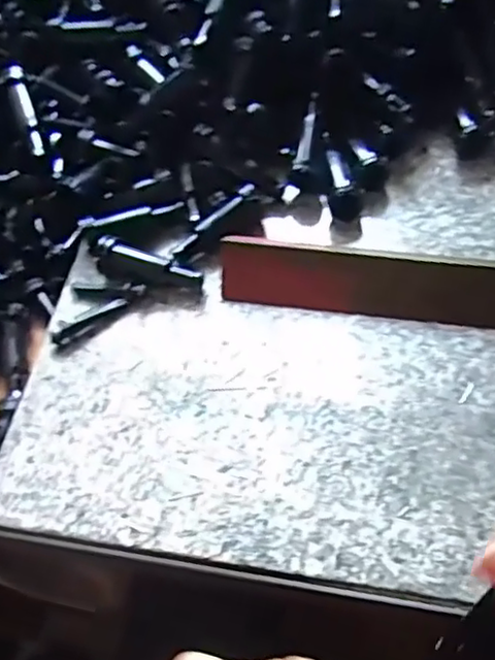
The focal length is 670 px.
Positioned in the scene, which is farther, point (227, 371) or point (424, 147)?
point (424, 147)

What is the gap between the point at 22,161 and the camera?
0.505 meters

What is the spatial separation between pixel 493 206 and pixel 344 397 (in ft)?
0.580

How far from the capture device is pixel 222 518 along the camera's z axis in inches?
13.92

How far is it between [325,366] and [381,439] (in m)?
0.057

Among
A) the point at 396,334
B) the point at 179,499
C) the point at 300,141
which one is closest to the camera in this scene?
the point at 179,499

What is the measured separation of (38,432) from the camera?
400 millimetres

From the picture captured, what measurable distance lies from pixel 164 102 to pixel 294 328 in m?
0.171

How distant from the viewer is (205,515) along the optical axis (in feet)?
1.166

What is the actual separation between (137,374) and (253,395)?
0.237ft

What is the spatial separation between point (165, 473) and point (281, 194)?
20.9 cm

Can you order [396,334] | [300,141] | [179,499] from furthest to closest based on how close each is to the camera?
1. [300,141]
2. [396,334]
3. [179,499]

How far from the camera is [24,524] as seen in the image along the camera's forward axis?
1.205 feet

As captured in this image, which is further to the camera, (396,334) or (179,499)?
(396,334)

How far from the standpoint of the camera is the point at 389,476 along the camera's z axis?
1.159ft

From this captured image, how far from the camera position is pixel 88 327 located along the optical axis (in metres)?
0.437

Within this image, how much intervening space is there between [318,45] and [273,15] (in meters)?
0.033

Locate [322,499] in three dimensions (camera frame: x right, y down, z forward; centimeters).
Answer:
(4.1, 9.2, 35.1)

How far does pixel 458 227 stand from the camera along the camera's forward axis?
45.2 cm

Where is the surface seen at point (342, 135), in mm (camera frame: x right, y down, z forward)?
(68, -130, 492)

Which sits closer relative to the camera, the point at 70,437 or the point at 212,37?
the point at 70,437

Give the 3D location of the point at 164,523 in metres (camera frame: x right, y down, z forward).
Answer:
(-0.045, 0.105, 0.355)

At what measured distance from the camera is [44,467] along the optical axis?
1.267ft
